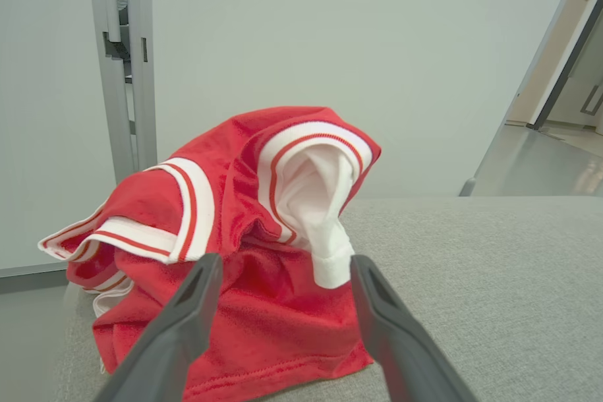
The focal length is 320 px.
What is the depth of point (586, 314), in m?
0.302
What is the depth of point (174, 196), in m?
0.192
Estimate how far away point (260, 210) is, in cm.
17.9
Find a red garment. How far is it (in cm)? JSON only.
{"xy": [243, 200], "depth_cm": 18.1}
